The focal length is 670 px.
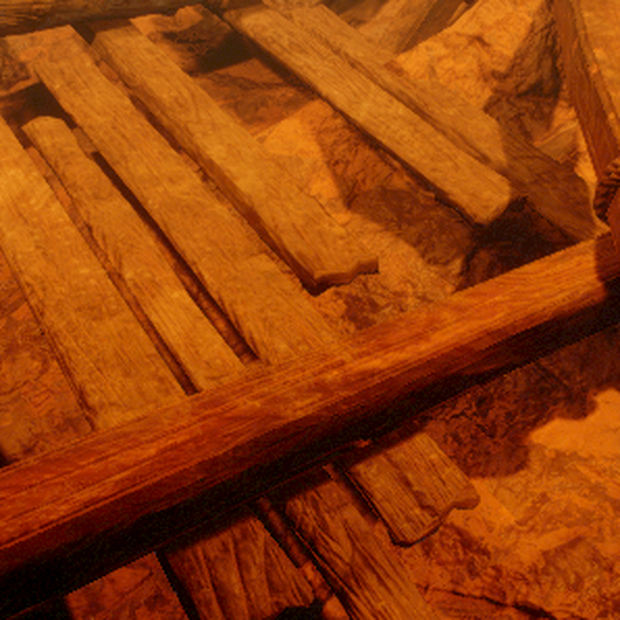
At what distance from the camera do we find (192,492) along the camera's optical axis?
130 centimetres

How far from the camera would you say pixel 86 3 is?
10.4 feet

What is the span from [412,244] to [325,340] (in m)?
0.93

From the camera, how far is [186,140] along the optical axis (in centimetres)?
270

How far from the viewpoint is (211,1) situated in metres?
3.52

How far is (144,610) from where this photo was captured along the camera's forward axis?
195cm

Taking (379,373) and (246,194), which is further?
(246,194)

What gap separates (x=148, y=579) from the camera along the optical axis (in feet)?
6.71

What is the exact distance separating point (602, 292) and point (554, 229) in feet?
3.31

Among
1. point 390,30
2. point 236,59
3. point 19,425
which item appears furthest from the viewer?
point 236,59

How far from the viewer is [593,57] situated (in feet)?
7.96

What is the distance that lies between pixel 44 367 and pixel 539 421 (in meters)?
1.84

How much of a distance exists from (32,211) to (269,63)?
2003mm

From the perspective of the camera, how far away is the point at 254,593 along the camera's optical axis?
4.46ft

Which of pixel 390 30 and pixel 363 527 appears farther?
pixel 390 30

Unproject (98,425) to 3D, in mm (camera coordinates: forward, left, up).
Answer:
(1667, 545, -304)

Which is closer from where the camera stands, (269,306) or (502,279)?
(502,279)

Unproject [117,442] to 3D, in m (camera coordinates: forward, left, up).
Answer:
(1.29, 0.39, -0.27)

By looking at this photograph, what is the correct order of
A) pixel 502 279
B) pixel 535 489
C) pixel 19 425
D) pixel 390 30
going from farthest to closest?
pixel 390 30 → pixel 19 425 → pixel 535 489 → pixel 502 279

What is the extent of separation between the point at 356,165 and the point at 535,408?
1.38 m

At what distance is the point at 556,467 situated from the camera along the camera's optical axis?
7.24 ft

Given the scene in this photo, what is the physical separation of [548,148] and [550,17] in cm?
66

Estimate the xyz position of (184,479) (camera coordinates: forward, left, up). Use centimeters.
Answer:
(128, 25, -34)
